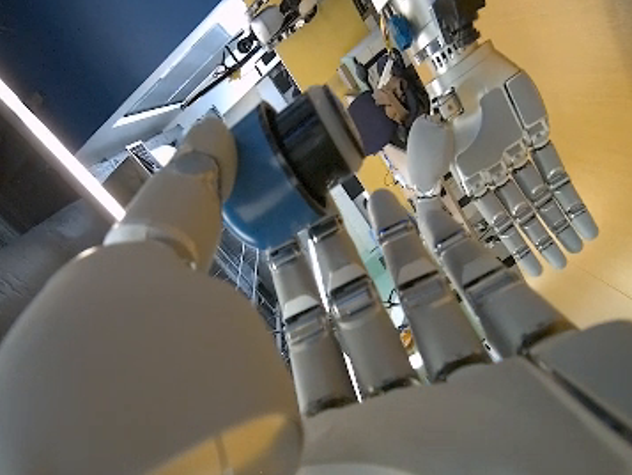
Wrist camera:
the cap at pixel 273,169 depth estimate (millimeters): 126
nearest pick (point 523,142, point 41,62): point 523,142
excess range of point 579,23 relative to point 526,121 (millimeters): 83
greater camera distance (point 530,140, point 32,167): point 32,167
